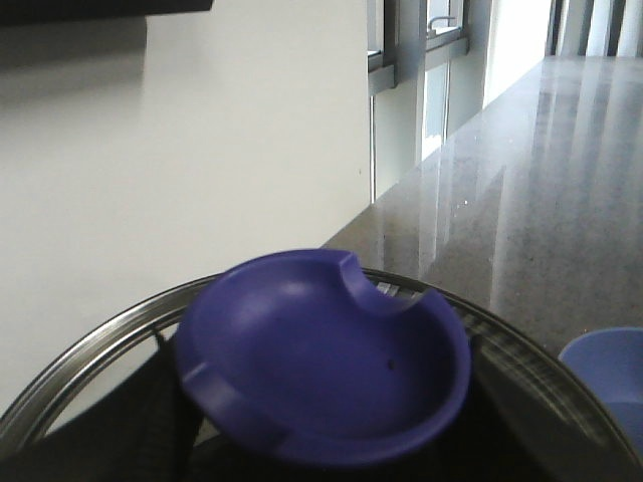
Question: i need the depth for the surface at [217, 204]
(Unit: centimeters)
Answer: Approx. 46.7 centimetres

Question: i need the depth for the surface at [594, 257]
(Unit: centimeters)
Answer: Approx. 59.8 centimetres

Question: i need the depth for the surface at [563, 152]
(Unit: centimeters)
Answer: Approx. 93.9 centimetres

